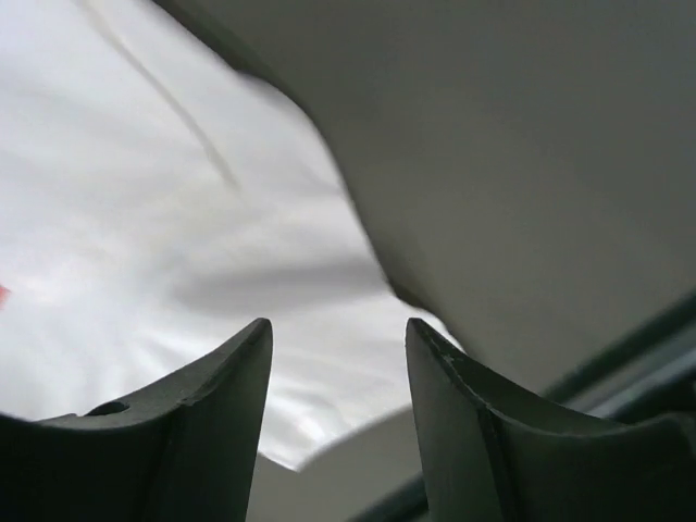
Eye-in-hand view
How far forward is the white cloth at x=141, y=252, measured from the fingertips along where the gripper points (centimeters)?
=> about 10.4 cm
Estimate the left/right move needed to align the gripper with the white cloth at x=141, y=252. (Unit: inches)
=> 5.2 in left
